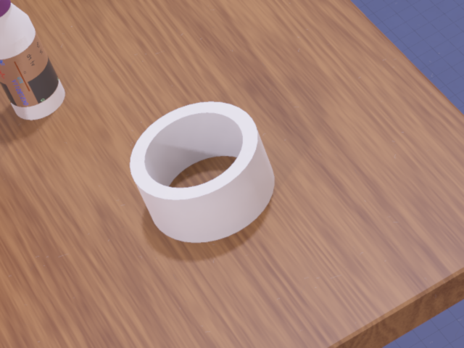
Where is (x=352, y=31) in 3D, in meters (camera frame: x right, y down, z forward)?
(0.097, -0.115, 1.333)

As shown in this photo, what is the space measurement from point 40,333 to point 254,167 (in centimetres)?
19.7

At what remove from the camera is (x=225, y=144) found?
4.153 ft

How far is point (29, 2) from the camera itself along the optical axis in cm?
148.1

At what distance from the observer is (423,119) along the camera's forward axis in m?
1.244

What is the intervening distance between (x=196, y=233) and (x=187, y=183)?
0.064 m

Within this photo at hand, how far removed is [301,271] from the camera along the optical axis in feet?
3.853

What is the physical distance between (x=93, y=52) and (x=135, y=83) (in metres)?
0.063

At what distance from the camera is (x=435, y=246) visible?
1156mm

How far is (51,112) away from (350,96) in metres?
0.256

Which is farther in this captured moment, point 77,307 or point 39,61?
point 39,61

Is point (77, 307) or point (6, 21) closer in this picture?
point (77, 307)

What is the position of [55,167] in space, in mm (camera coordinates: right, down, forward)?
(-141, -5, 1322)

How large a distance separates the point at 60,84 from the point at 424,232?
365mm

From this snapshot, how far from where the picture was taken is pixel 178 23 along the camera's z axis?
140.2cm

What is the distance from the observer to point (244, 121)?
122.5 centimetres

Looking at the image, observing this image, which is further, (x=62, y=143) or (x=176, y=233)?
(x=62, y=143)

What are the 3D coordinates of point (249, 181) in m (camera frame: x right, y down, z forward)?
(0.012, 0.006, 1.201)

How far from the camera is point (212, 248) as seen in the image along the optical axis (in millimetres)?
1214

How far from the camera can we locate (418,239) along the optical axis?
1.164m

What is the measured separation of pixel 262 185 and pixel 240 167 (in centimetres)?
3.1
